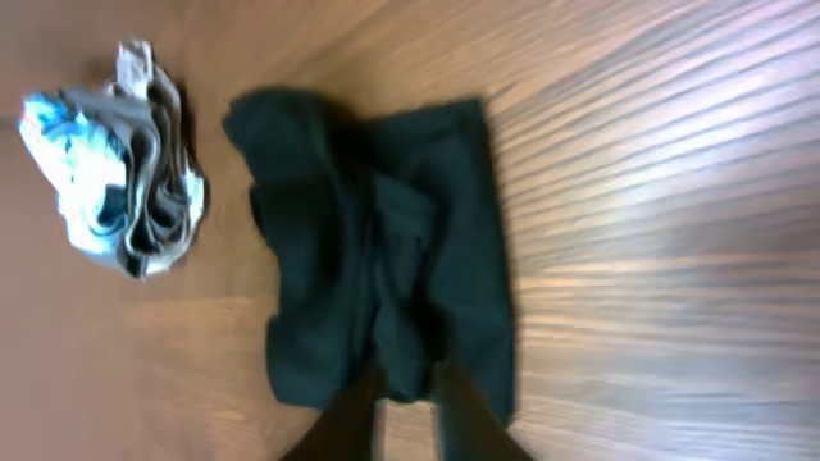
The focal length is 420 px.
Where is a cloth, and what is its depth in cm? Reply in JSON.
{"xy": [100, 135], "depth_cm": 46.9}
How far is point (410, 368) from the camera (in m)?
0.300
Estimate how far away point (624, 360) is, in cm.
24.1
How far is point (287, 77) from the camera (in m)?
0.401
